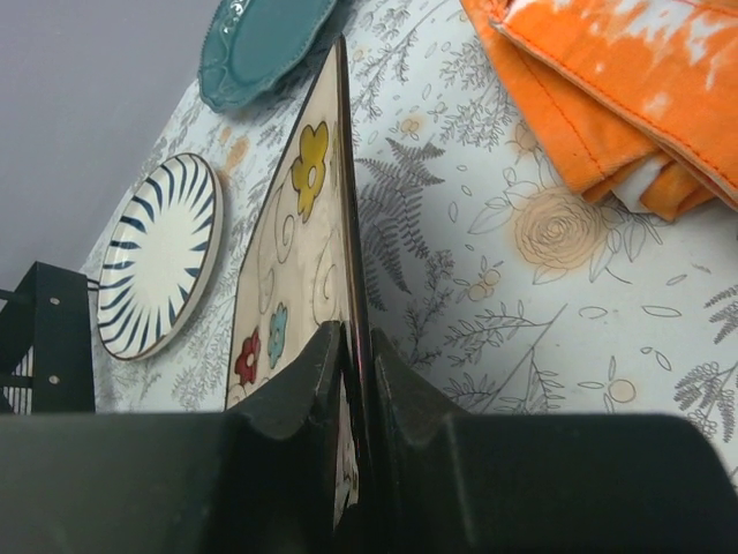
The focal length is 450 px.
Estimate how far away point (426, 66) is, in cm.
29.2
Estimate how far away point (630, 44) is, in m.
0.163
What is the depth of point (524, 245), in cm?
21.8
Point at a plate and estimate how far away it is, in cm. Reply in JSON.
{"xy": [163, 247], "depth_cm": 43.4}
